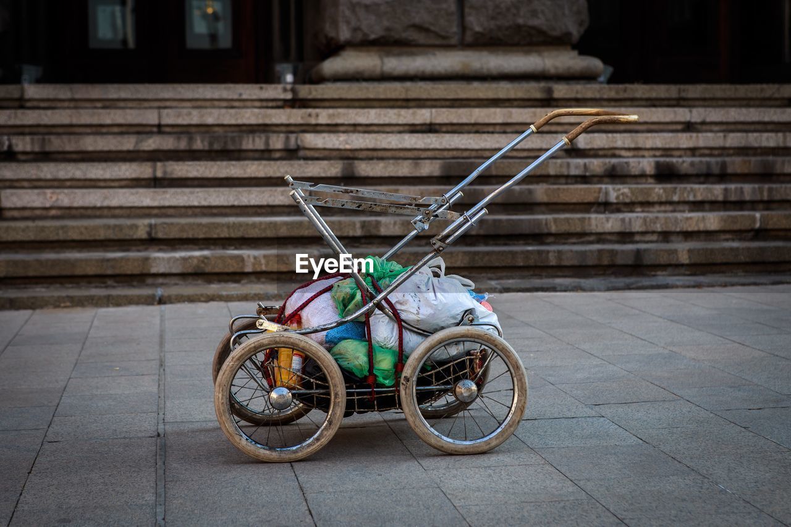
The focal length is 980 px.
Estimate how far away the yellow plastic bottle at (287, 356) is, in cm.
454.3
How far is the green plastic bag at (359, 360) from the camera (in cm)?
457.8
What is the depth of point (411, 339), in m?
4.625
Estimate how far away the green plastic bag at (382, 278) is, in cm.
470.7
